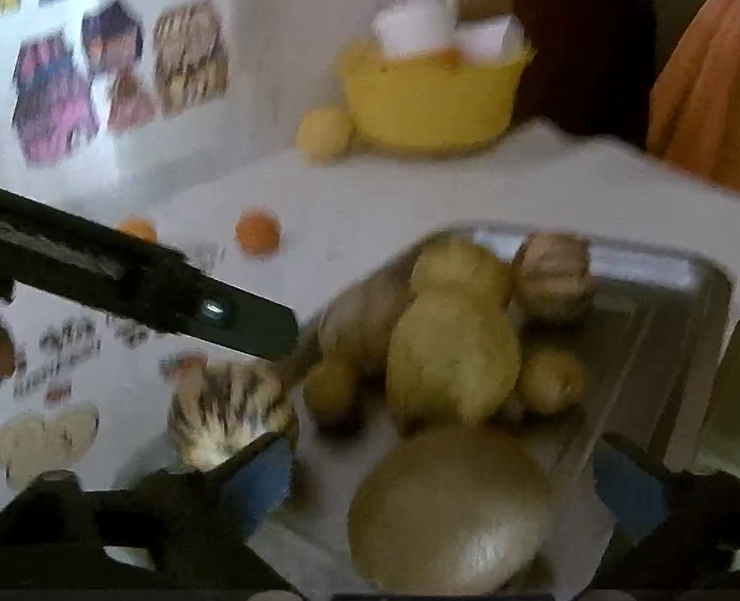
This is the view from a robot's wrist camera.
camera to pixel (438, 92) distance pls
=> The camera is 19.2 in from pixel (438, 92).
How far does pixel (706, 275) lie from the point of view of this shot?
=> Pixel (706, 275) sits about 11.0 in away.
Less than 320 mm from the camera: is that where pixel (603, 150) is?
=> no
